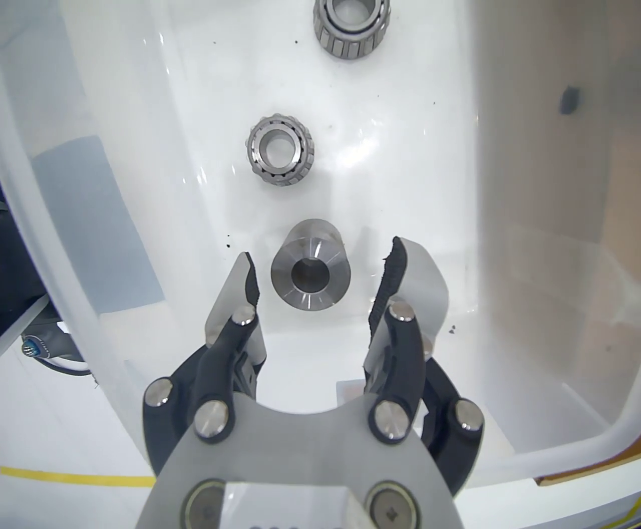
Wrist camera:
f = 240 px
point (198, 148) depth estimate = 14 cm
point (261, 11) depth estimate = 12 cm
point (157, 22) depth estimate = 12 cm
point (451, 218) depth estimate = 15 cm
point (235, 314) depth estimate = 9 cm
